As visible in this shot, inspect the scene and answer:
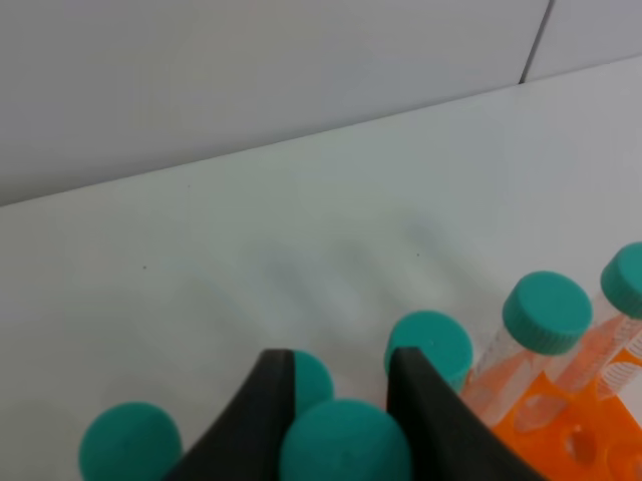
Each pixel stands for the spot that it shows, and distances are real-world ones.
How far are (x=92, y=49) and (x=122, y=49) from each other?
0.013 metres

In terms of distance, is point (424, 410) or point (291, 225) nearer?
point (424, 410)

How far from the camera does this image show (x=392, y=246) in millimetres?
316

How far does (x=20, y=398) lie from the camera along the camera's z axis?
24.0 centimetres

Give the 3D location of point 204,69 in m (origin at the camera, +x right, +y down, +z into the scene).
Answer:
(-0.059, -0.085, 0.310)

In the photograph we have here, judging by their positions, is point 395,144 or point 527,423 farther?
point 395,144

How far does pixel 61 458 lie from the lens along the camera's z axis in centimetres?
22.7

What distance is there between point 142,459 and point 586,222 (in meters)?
0.288

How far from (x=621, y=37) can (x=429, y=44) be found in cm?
16.7

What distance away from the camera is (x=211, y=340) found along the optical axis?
0.881 ft

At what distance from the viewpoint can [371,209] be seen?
33.2 cm

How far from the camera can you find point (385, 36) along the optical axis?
0.343m

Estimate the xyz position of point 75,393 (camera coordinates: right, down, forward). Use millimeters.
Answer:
(-97, 62, 244)

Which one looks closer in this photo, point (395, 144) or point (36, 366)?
point (36, 366)

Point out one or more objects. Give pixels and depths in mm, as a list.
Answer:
- teal-capped tube (346, 440): 98 mm

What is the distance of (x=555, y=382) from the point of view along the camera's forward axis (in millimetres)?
216

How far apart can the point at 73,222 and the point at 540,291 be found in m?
0.227

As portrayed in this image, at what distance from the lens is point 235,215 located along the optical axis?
31.8cm
